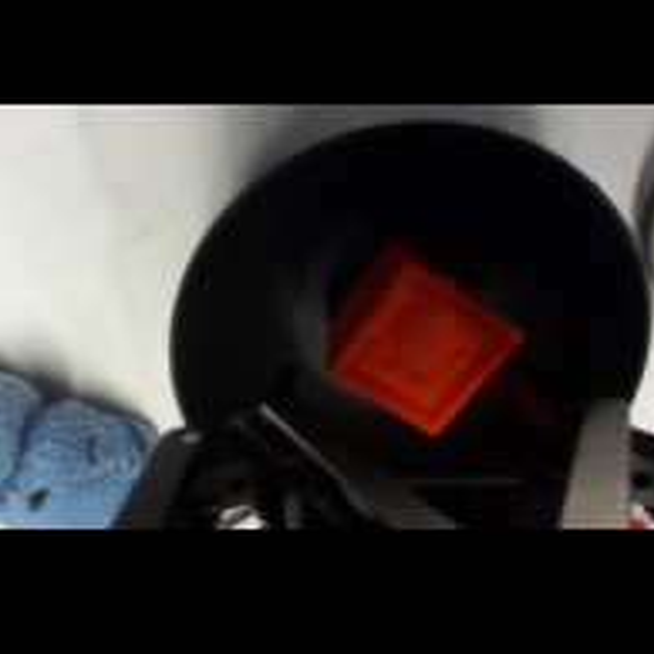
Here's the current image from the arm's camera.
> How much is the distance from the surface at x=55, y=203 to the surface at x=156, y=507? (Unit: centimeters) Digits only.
16.5
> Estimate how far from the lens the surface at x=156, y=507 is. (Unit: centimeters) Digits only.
8.0
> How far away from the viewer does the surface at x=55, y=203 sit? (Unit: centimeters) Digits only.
18.3
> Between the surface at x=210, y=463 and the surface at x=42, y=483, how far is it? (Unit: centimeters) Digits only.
12.4
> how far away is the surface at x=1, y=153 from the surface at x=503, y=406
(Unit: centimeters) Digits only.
25.5
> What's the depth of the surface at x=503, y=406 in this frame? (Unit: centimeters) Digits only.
19.7
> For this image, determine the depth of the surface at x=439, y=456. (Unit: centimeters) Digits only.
20.1
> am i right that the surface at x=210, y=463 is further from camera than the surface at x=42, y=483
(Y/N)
N
